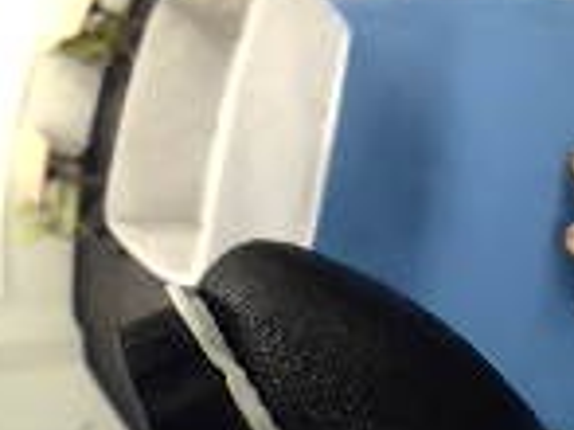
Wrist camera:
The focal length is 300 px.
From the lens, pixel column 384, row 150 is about thirty-three centimetres away.
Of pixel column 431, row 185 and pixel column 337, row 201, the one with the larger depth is pixel column 337, row 201.
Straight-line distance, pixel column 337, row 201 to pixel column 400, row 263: ten centimetres.
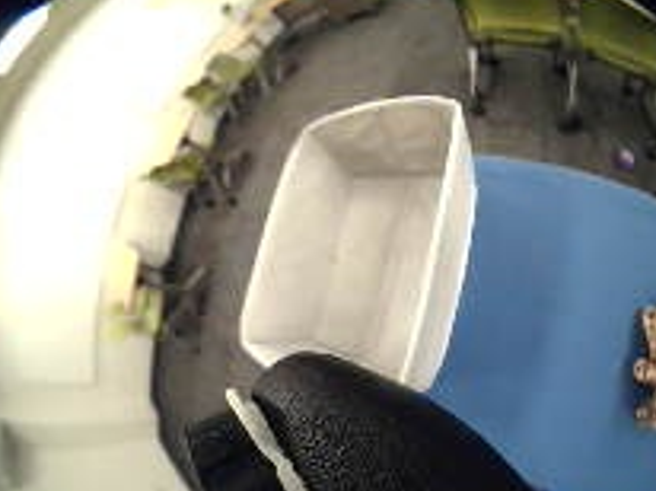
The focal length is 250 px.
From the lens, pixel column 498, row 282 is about thirty centimetres away.
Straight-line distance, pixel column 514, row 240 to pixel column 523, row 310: ten centimetres.
